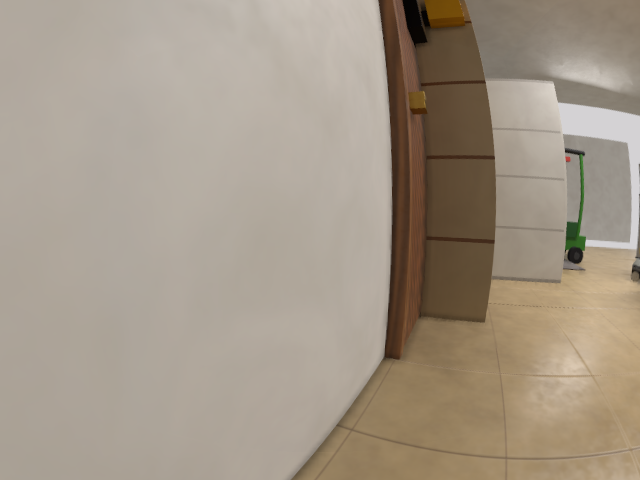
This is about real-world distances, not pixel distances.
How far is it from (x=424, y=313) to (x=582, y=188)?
3.192 metres

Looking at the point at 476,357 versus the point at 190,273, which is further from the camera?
the point at 476,357

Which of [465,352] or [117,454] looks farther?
[465,352]

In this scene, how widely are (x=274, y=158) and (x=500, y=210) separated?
241.2 cm

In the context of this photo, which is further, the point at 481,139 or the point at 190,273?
the point at 481,139

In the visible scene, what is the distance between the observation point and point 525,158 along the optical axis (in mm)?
1893

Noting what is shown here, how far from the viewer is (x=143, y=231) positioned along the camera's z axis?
22.0cm

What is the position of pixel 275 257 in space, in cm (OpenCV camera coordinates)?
(-6.7, 2.6, 40.3)

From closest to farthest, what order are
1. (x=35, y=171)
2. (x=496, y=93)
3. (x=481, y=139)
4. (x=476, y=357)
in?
1. (x=35, y=171)
2. (x=476, y=357)
3. (x=481, y=139)
4. (x=496, y=93)

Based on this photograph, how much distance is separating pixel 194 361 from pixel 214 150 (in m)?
0.249

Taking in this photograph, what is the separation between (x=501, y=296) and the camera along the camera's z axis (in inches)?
66.24

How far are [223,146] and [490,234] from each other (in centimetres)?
139.4

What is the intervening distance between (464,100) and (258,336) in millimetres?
1534

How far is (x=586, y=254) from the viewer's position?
310.5cm

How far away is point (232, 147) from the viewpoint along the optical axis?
313 mm

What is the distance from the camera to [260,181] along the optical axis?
1.193 ft

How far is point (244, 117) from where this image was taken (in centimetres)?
32.4

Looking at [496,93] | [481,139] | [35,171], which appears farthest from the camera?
[496,93]

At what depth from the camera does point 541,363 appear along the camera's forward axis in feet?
2.594

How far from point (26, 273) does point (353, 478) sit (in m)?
0.707

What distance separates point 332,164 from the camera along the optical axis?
0.548 metres

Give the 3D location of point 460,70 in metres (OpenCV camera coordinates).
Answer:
(0.806, -0.973, 1.193)

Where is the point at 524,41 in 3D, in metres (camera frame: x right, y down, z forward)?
(2.962, -2.875, 2.347)
